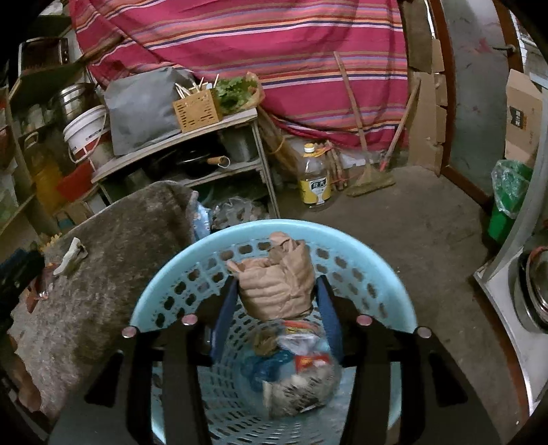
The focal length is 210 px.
### If the wrist turned the camera away from the light blue perforated basket at pixel [358, 275], would it be turning right or left?
left

### If a crop mistakenly cut the part of the light blue perforated basket at pixel [358, 275] out of the photo, which half was removed, left or right?
right

